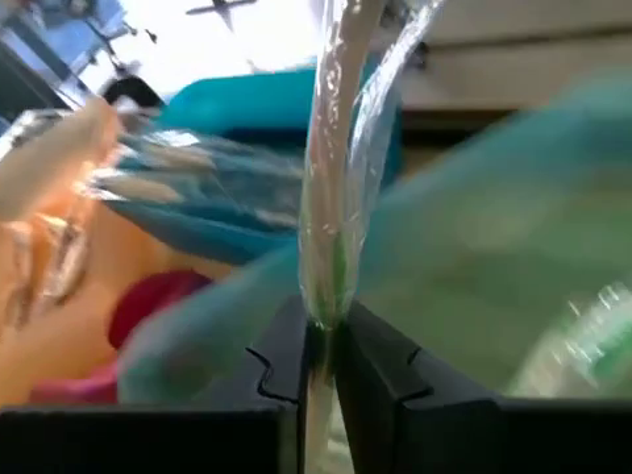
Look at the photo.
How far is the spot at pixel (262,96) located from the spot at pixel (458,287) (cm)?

roughly 19.4 cm

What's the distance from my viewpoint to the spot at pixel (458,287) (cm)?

roughly 21.4 cm

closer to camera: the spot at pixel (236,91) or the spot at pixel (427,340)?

the spot at pixel (427,340)

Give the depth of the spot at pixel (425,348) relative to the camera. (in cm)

roughly 20.4 cm

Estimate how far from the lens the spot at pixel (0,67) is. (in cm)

roughly 272.2 cm

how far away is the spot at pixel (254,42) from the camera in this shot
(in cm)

roughly 241.3 cm

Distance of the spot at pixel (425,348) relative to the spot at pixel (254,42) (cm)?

roughly 253.1 cm

